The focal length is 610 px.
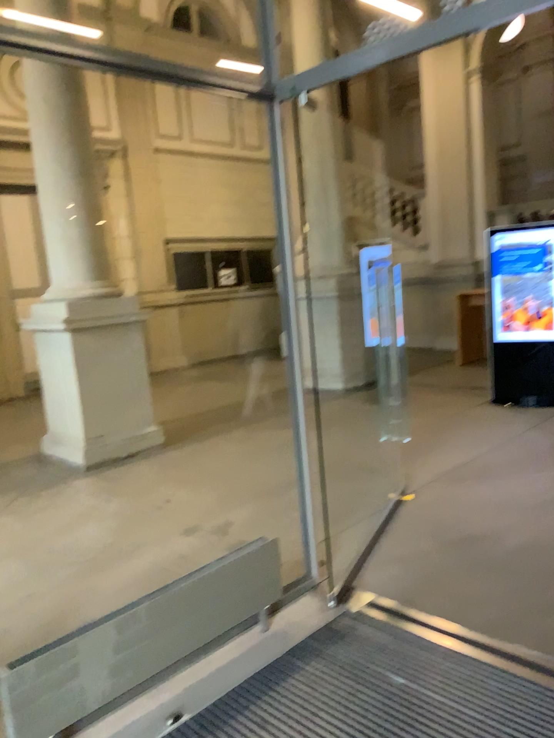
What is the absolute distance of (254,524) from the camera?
12.6ft

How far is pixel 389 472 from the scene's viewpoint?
455 centimetres

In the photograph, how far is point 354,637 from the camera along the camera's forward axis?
101 inches

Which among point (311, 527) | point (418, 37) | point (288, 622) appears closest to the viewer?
point (418, 37)

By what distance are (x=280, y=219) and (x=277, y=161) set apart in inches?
10.2

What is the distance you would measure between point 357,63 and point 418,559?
2359mm

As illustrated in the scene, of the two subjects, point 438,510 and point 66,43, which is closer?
point 66,43

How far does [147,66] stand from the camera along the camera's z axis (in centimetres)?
226

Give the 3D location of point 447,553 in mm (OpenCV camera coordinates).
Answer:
(886, 979, 3217)

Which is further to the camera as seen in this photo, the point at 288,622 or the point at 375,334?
the point at 375,334

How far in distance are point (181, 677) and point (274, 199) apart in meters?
2.04

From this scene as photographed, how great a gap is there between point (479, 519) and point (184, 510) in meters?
1.90

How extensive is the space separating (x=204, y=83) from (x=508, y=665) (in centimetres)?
254

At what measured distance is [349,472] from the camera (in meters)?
4.62

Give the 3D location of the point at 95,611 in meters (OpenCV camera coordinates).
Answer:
(-0.89, 1.19, 2.98)

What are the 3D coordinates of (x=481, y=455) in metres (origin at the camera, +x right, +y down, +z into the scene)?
(1.56, 0.68, 4.70)

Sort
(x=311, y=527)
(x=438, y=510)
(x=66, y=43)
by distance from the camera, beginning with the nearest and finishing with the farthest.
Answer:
(x=66, y=43), (x=311, y=527), (x=438, y=510)

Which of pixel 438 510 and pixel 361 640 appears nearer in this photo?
pixel 361 640

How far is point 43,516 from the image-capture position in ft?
14.0

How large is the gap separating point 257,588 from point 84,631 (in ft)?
2.60

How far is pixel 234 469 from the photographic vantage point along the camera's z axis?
485 centimetres

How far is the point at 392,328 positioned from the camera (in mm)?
3943

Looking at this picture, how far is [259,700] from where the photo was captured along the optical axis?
7.27 feet
